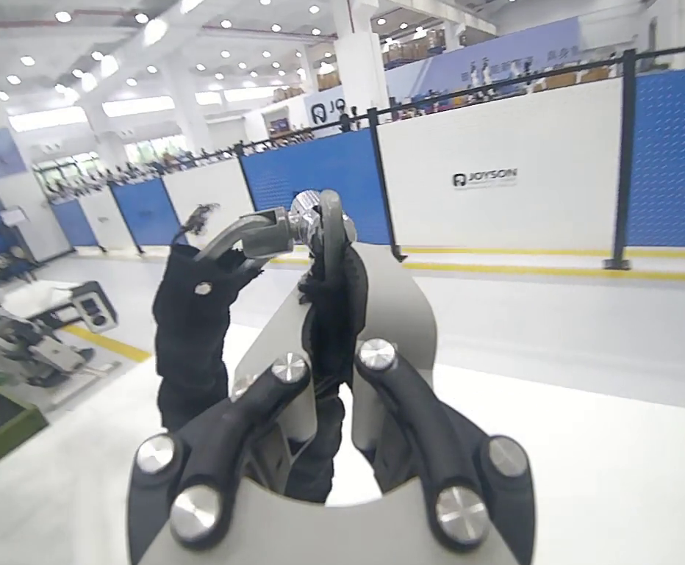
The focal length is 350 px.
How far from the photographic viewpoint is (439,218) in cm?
267.4

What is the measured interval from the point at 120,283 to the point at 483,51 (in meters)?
5.764

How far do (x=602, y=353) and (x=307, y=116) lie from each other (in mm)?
4867

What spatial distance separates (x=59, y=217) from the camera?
18.414 ft

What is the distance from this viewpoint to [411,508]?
6.2cm

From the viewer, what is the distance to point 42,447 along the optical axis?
531 millimetres

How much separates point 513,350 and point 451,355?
0.290 metres

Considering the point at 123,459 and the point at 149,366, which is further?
the point at 149,366

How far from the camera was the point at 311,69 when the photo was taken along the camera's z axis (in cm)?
539.4

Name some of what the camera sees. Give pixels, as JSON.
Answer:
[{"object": "black cable", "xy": [190, 317]}]

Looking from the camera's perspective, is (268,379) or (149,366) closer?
(268,379)

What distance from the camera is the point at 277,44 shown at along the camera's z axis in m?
5.463

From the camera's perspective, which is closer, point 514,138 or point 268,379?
point 268,379

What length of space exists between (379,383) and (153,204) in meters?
5.026

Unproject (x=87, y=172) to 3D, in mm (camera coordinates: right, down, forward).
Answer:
(-4238, -1838, 5596)

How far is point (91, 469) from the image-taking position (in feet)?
1.522

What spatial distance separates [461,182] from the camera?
8.091 ft

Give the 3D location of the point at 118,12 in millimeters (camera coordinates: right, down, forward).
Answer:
(-3289, -3983, 4782)
